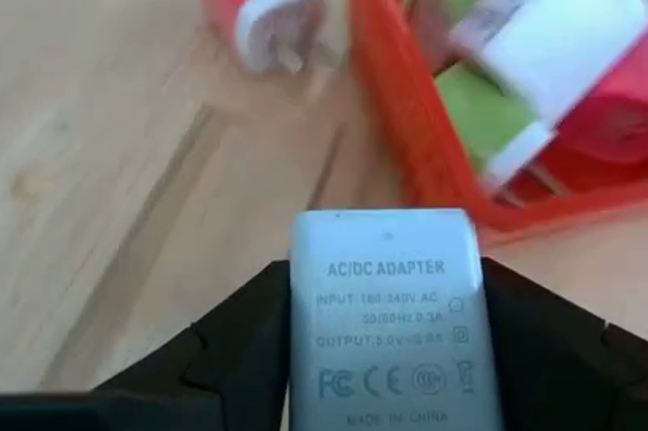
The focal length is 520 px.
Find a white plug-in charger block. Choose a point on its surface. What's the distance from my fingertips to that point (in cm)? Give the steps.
Where the fingertips would meet: pixel (397, 291), depth ≈ 10.9 cm
White plug-in charger block: pixel (398, 423), depth ≈ 8.3 cm
Ahead = object depth - fingertip depth = 8.3 - 10.9 = -2.6 cm
Right of the fingertips ≈ -0.2 cm
Down from the fingertips ≈ 1.7 cm
Distance = sqrt(ahead^2 + right^2 + down^2) = sqrt((-2.6)^2 + (-0.2)^2 + 1.7^2) = 3.1 cm
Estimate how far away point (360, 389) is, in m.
0.084
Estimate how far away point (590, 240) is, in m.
0.166
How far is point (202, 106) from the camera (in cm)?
16.5
